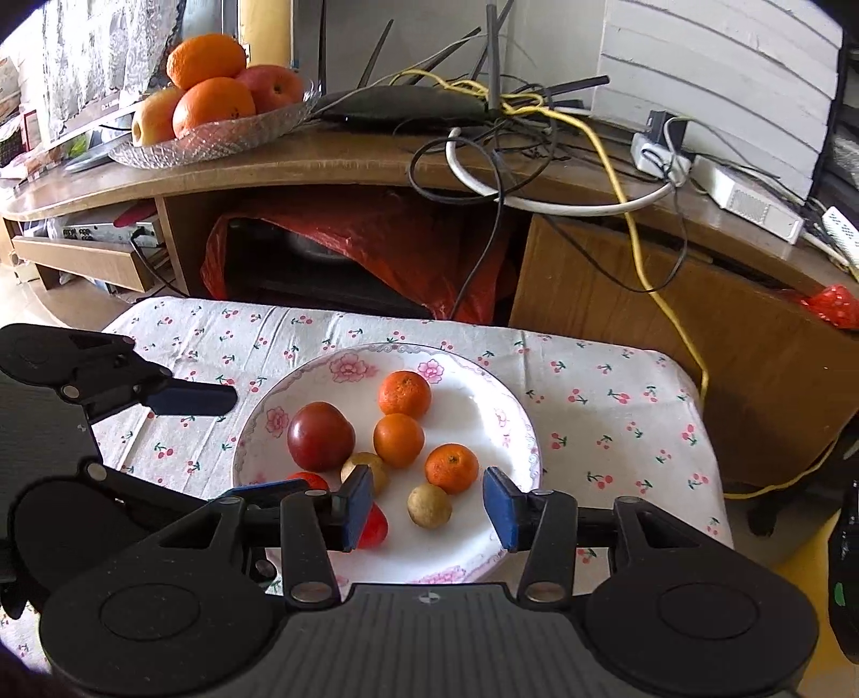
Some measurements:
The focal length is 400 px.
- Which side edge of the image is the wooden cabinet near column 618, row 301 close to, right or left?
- Right.
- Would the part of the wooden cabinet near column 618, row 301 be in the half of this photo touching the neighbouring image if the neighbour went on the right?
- Yes.
